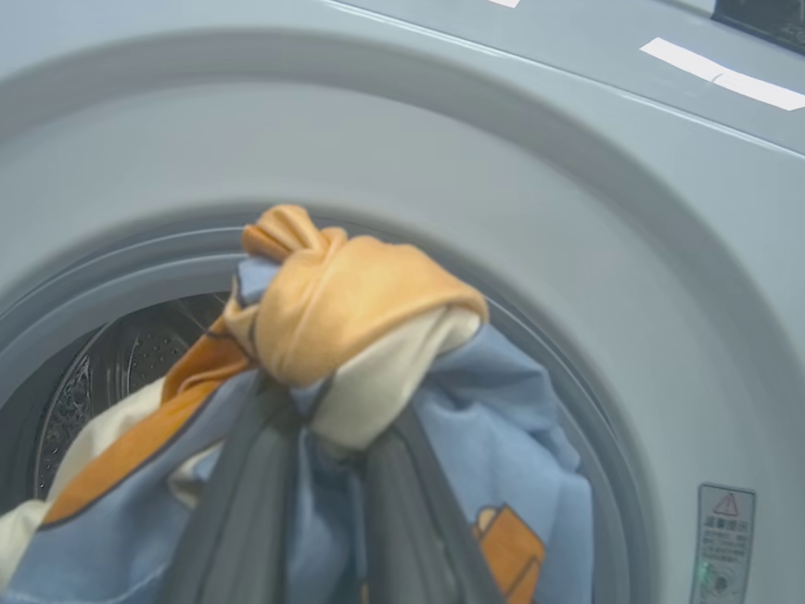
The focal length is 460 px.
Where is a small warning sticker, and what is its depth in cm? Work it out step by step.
Pixel: (723, 538)
Edges: (695, 551), (751, 556)
Apparent size = sqrt((751 - 695)^2 + (556 - 551)^2) = 56 px
True size ≈ 2.2 cm
Depth = focal length * true size / apparent size = 460 * 2.2 / 56 = 18.1 cm
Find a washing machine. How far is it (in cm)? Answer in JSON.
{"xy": [581, 231], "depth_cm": 16.3}
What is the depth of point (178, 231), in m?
0.172
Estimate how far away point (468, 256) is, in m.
0.165
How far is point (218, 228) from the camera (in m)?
0.171
